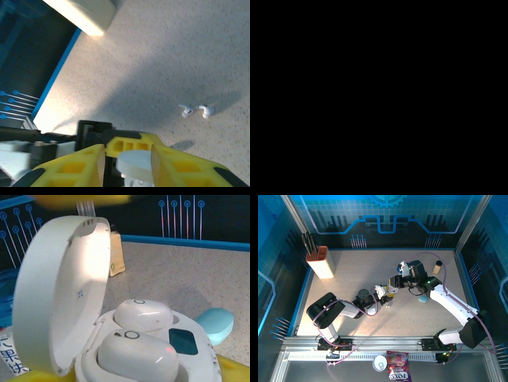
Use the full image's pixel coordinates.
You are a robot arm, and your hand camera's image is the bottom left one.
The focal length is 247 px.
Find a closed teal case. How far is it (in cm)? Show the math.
Position in the image: (216, 323)
Edge pixels: (208, 309), (227, 335)
Apparent size = √((227 − 208)² + (335 − 309)²) = 32 px
Real size ≈ 4.3 cm
Depth = focal length × real size / apparent size = 247 × 4.3 / 32 = 33.2 cm
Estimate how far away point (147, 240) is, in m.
0.73
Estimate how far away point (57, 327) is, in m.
0.06
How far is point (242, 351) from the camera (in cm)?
29.8
